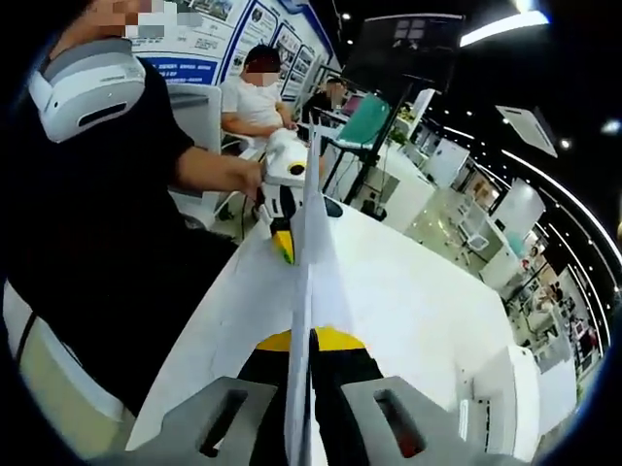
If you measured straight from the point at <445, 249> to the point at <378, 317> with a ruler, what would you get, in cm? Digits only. 310.7
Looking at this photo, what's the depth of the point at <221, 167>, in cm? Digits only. 36.5
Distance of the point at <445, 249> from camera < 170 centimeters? no
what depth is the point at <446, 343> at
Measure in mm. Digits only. 374
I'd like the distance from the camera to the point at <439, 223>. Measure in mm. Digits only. 3476
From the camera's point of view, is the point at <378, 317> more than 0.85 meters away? no
